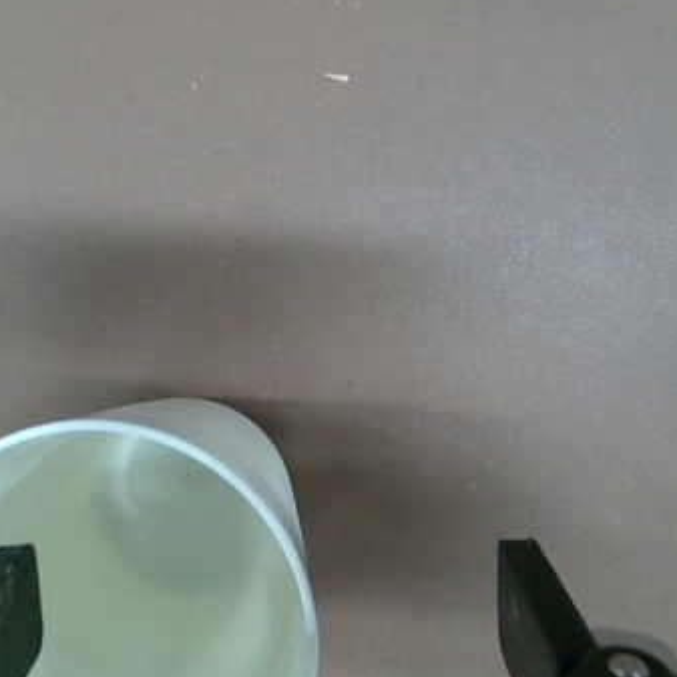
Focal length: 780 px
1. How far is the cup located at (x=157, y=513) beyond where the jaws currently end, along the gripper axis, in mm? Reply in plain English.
The along-axis distance from the fingertips to the cup located at (x=157, y=513) works out to 46 mm.
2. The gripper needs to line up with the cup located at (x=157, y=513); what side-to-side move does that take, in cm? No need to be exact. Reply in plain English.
I need to move sideways to line up with the cup located at (x=157, y=513), and the move is 3 cm to the left.
